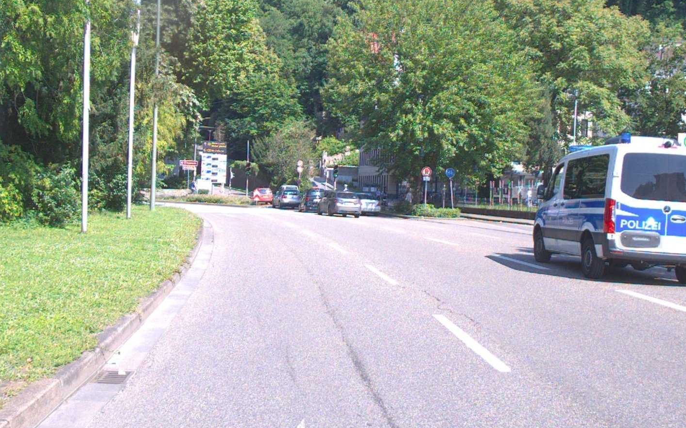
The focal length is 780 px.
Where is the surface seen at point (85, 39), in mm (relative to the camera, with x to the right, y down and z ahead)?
(-6748, -4358, 20175)

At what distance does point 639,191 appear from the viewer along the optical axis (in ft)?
44.8

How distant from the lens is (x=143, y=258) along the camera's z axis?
44.5 ft

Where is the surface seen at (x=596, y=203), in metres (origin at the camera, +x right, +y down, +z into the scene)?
(4.56, -0.19, 14.32)

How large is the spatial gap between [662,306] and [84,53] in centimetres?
1570

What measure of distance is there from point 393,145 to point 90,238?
33.8m

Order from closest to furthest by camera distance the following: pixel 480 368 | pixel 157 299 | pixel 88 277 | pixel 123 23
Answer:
pixel 480 368
pixel 157 299
pixel 88 277
pixel 123 23

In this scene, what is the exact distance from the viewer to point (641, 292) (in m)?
12.3

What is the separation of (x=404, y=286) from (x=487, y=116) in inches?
1505

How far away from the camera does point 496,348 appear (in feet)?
25.3

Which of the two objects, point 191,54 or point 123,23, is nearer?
point 123,23

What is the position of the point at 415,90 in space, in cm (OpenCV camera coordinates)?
(441, -714, 4765)

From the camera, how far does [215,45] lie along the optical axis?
77.8 metres

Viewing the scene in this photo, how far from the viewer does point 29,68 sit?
16.9 m

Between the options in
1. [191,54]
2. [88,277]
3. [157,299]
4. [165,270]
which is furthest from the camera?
[191,54]

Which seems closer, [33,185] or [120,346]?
[120,346]

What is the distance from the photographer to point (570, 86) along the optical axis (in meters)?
62.8

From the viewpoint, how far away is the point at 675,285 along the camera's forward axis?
13.7 meters

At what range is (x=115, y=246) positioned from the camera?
15.6 meters

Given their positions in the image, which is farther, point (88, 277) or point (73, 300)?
point (88, 277)

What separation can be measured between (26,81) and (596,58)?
57.7m

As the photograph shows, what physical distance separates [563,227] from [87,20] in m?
11.2

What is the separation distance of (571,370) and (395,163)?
50.0 metres
